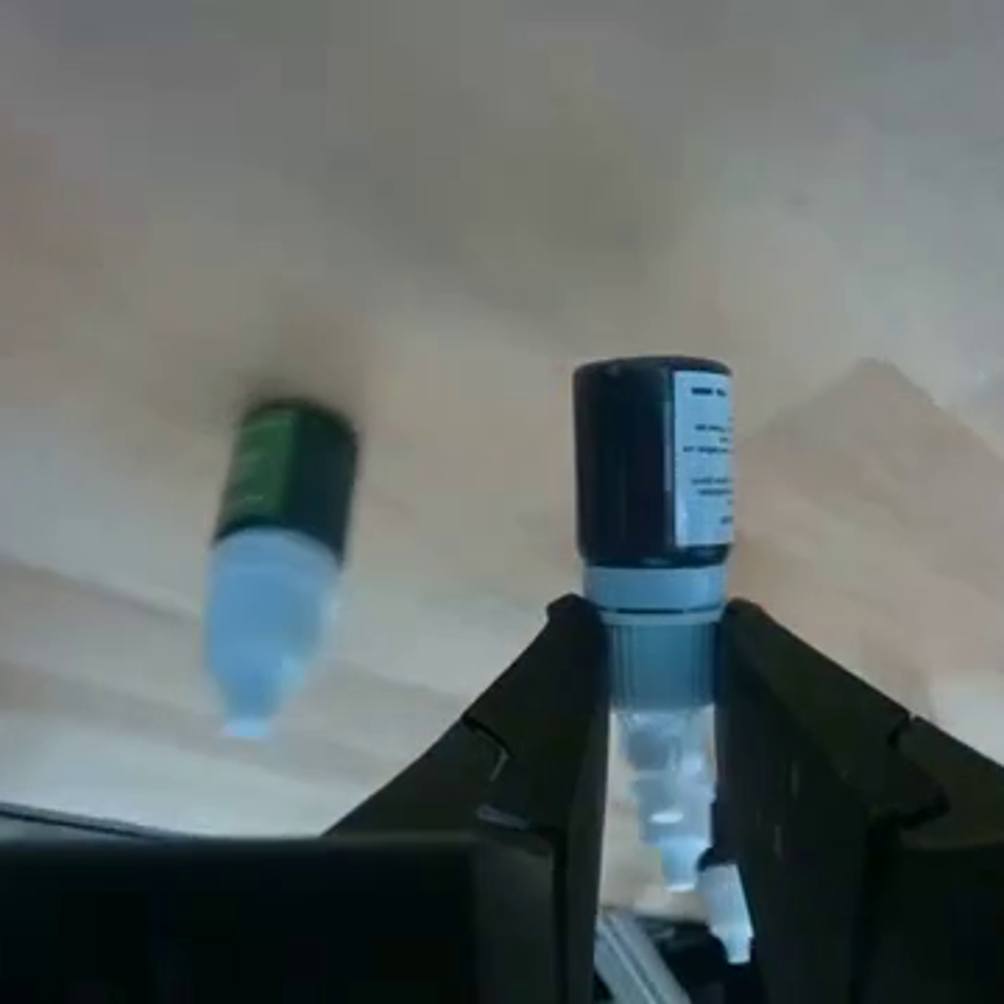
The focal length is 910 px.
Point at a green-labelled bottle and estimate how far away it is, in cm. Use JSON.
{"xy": [274, 531], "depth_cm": 12.3}
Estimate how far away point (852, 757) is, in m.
0.071
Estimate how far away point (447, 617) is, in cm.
19.2
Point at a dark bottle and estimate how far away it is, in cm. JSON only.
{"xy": [651, 461], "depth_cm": 10.0}
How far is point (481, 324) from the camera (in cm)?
12.7
